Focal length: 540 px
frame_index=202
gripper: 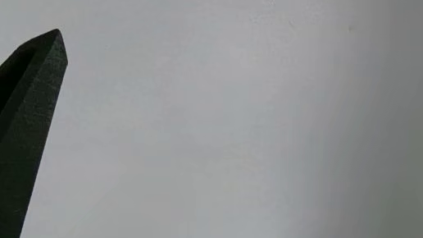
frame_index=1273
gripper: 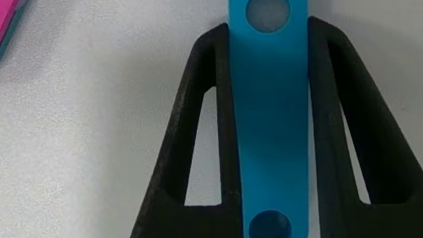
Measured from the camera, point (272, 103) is 12 cm away.
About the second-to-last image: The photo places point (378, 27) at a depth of 25 cm.
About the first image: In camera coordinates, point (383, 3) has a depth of 25 cm.
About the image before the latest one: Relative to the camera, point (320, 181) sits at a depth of 29 cm.
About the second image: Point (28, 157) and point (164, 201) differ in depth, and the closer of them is point (164, 201).
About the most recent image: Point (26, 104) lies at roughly 13 cm from the camera.
